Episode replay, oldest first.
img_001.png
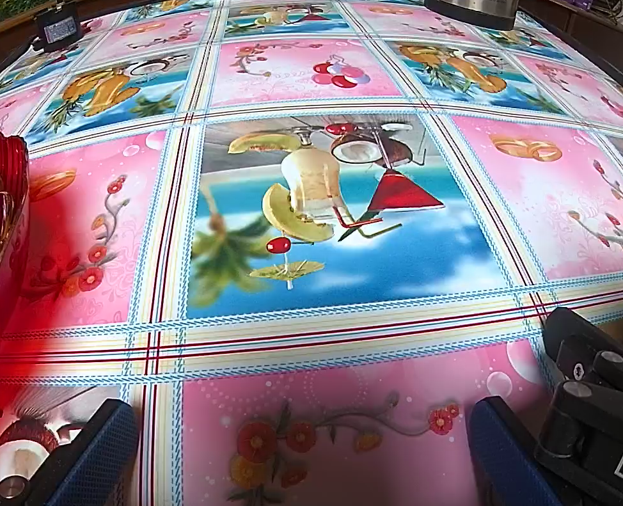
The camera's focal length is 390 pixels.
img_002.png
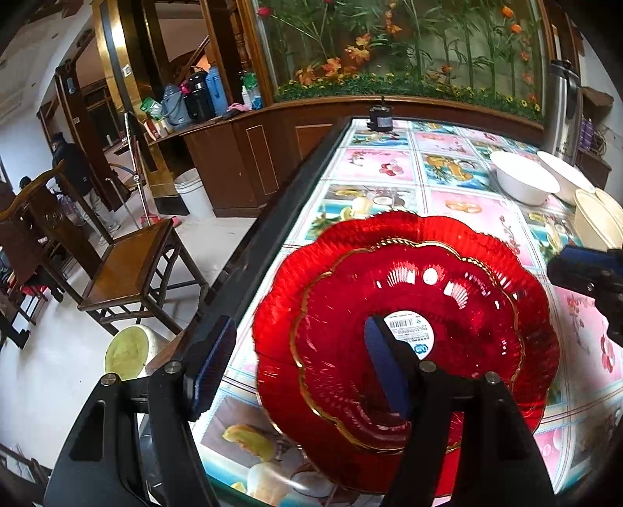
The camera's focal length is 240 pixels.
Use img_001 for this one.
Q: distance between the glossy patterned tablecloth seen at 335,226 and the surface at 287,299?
~4.1 cm
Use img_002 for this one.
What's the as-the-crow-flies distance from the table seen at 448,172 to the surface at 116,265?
~110.7 cm
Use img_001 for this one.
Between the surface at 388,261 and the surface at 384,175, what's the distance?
~5.4 cm
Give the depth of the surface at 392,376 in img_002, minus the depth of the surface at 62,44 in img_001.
-30.0 cm
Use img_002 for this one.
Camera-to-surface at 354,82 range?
~105.2 cm
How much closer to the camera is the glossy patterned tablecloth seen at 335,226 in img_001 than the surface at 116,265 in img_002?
61.4 cm
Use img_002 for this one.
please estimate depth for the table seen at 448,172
~32.0 cm
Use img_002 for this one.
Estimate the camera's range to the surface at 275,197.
~34.3 cm
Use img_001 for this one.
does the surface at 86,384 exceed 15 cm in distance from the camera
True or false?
false
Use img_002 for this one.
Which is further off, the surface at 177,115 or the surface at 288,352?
the surface at 177,115
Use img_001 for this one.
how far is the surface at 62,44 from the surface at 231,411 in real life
~50.7 cm
